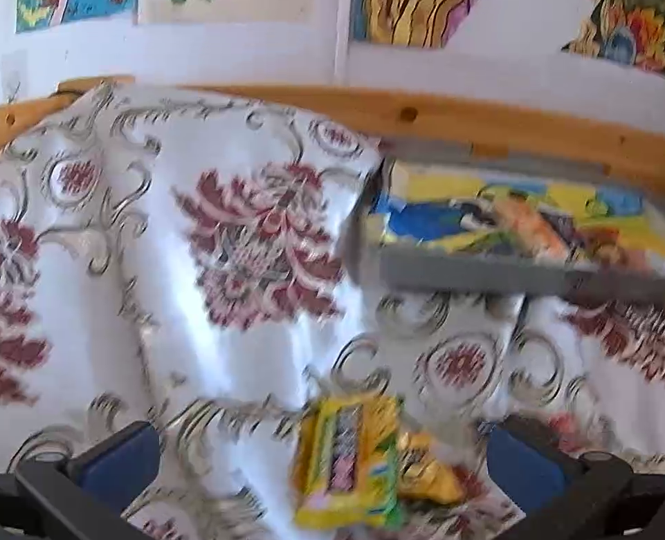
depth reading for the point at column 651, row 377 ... 13.4 inches
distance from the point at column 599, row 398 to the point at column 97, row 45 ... 31.3 inches
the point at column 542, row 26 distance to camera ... 23.8 inches
